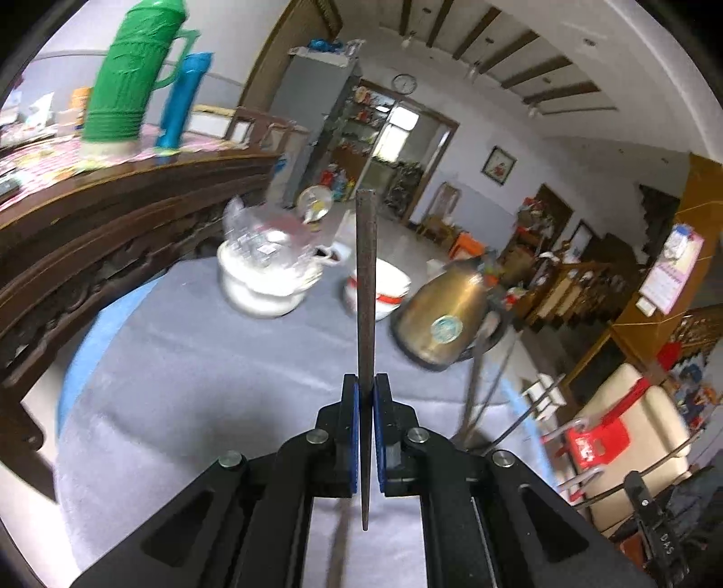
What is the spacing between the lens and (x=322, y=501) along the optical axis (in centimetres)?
25.8

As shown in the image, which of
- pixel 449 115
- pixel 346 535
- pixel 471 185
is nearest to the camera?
pixel 346 535

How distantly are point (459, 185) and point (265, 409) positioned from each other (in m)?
4.769

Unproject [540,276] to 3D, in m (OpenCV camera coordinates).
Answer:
(2.160, -0.406, 2.817)

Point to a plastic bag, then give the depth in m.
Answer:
[264, 239], 0.381 m

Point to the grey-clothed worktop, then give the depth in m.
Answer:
[190, 361], 0.325 m

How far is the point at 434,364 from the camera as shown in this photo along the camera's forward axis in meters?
0.535

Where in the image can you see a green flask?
[135, 72]

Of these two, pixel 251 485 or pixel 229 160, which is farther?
pixel 229 160

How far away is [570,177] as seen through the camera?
3.654m

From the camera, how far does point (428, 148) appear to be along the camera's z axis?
4.083 metres

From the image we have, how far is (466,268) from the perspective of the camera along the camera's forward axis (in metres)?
0.488

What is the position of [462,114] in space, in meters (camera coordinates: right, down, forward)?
(1.649, -3.188, 3.479)

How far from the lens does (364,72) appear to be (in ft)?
10.639

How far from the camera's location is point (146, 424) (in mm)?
226

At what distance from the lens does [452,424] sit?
444mm

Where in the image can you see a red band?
(389, 300)

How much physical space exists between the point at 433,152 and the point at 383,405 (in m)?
4.925

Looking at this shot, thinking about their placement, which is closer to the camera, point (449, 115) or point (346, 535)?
point (346, 535)

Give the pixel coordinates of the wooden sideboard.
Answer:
[113, 217]

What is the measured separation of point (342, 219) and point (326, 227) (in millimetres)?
651

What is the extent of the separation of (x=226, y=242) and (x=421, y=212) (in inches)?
178.17
